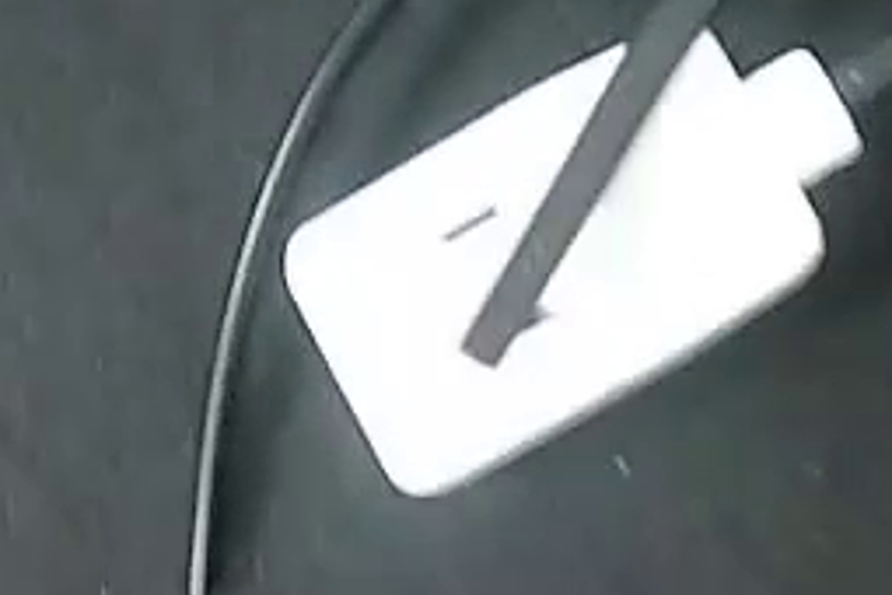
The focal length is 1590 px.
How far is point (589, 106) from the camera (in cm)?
15.5
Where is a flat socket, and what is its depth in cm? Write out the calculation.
Location: (568, 288)
Edges: (334, 377), (838, 94)
Apparent size = √((838 − 334)² + (377 − 94)²) = 578 px
Actual size ≈ 5.5 cm
Distance from the camera = focal length × actual size / apparent size = 1590 × 5.5 / 578 = 15.1 cm
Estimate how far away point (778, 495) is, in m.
0.170
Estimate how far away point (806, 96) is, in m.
0.152
